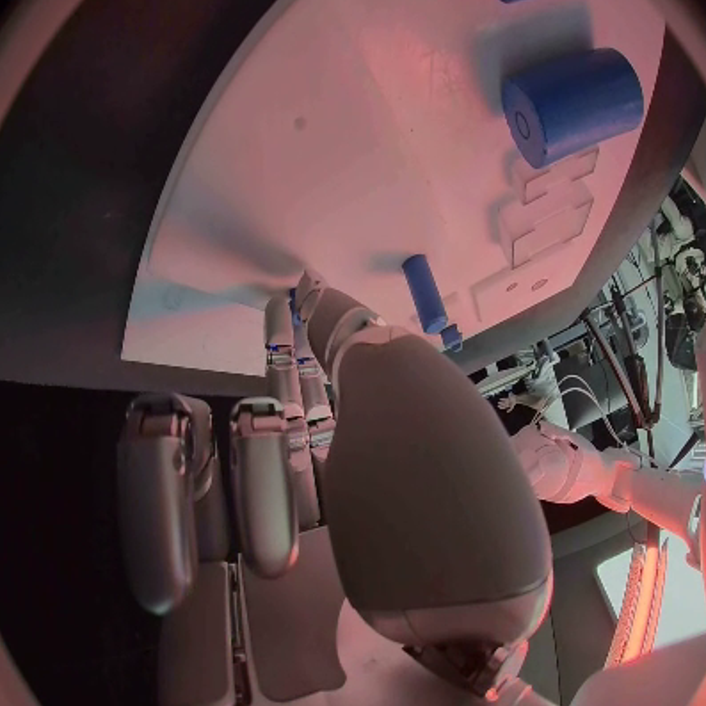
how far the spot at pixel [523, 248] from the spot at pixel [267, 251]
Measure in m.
0.168 m
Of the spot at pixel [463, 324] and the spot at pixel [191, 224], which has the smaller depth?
The spot at pixel [191, 224]
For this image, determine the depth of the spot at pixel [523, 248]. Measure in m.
0.140 m
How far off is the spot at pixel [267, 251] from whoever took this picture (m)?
0.123 m
